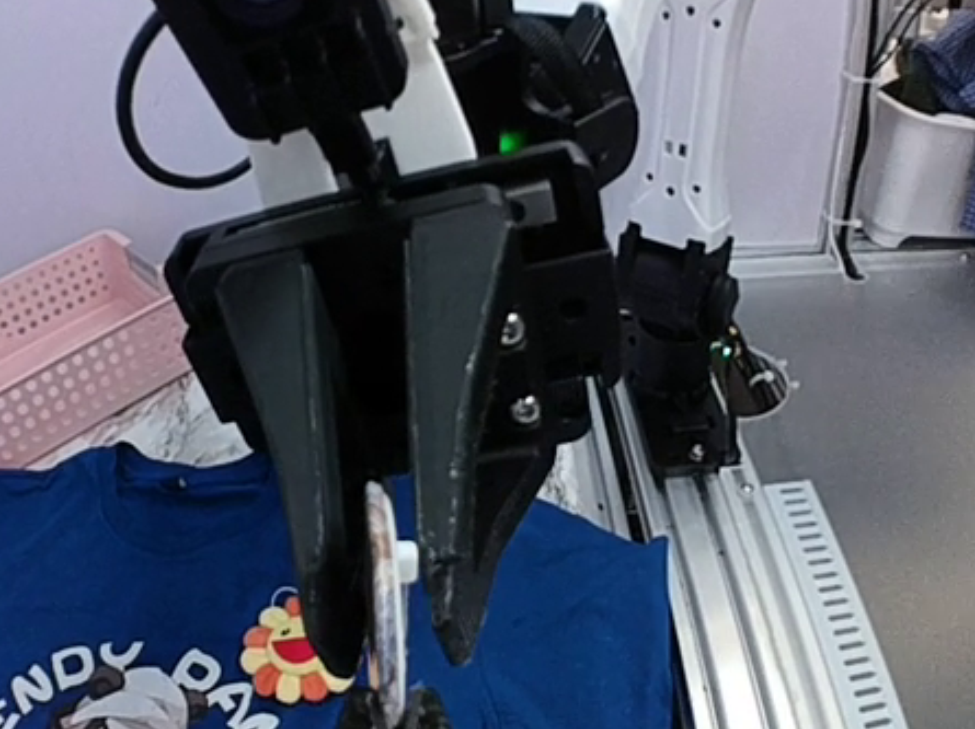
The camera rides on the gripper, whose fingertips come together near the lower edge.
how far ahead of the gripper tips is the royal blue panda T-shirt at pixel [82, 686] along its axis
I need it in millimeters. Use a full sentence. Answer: The approach-axis offset between the TCP and the royal blue panda T-shirt at pixel [82, 686] is 207mm.
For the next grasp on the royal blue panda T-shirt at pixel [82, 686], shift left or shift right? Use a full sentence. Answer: Relative to my fingers, the royal blue panda T-shirt at pixel [82, 686] is on my left.
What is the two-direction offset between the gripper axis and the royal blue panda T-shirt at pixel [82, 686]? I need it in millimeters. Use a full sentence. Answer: The in-plane displacement from the gripper axis to the royal blue panda T-shirt at pixel [82, 686] amounts to 189mm left and 274mm down.
